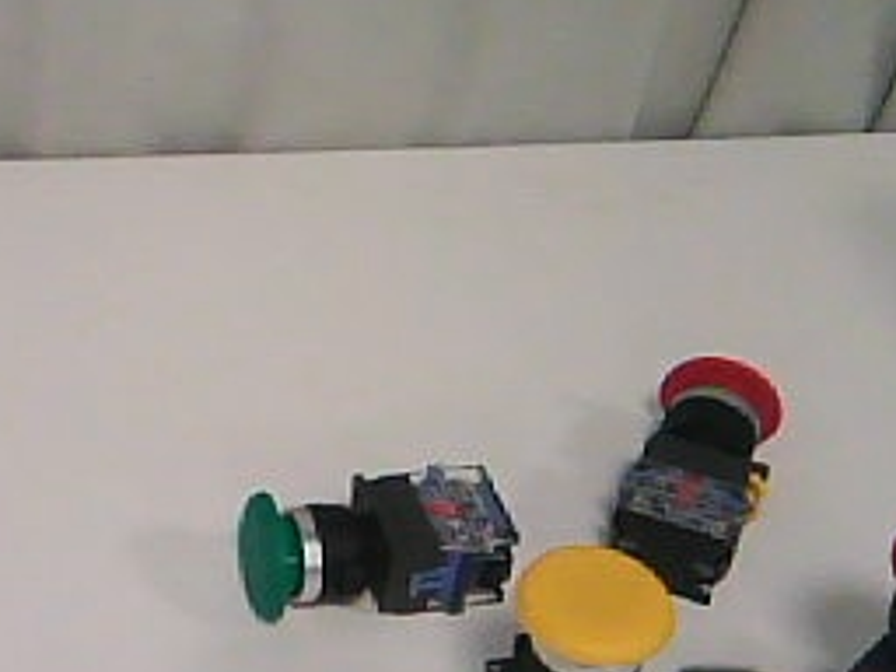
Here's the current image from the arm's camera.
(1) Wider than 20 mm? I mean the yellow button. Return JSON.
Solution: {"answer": true}
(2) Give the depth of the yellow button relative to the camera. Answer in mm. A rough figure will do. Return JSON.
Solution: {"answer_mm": 419}
